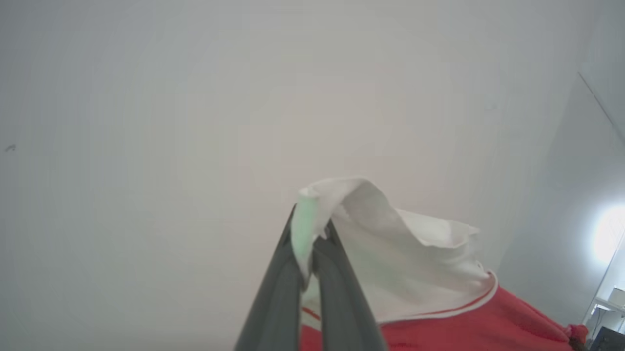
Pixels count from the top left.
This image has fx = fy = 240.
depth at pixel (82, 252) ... 26.8cm
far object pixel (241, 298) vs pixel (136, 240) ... Pixel (241, 298)
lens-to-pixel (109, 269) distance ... 25.6cm
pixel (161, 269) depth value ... 26.2cm
